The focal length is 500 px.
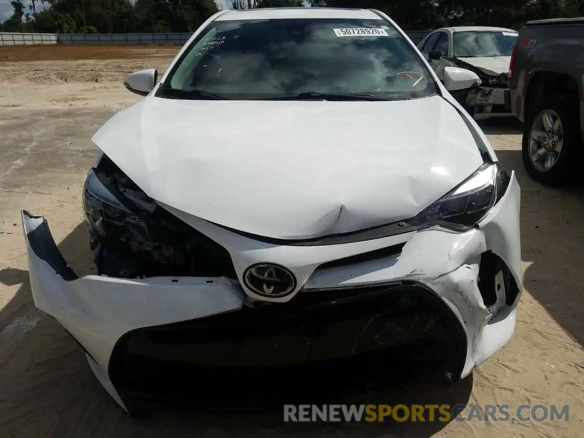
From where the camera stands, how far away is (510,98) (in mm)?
5246

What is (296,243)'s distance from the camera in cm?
154

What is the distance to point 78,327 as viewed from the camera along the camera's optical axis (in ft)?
5.60

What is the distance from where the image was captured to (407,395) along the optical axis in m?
2.08

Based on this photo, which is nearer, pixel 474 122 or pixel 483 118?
pixel 474 122

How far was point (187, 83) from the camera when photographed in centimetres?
283

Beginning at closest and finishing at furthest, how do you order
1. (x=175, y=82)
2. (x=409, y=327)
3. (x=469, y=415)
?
(x=409, y=327) → (x=469, y=415) → (x=175, y=82)

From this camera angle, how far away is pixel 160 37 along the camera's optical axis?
50.0 metres

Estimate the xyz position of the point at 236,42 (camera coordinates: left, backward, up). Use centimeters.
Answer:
(34, -306, 109)

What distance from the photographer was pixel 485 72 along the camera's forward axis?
703cm

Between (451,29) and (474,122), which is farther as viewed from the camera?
(451,29)

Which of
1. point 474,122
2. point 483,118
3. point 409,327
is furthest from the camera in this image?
point 483,118

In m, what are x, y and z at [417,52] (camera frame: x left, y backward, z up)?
(-0.77, -3.08, 1.03)

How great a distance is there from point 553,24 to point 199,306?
4.41 m

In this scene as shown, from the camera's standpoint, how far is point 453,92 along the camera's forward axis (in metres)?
3.29

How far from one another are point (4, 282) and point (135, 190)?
182 centimetres

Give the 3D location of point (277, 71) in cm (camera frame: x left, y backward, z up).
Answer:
(8, -282, 84)

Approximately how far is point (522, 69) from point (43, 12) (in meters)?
80.7

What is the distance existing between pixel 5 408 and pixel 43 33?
64841mm

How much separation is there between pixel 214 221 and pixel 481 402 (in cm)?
137

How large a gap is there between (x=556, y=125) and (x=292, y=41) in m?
2.77

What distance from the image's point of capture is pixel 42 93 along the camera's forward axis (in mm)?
12148

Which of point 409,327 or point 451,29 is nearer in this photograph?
point 409,327
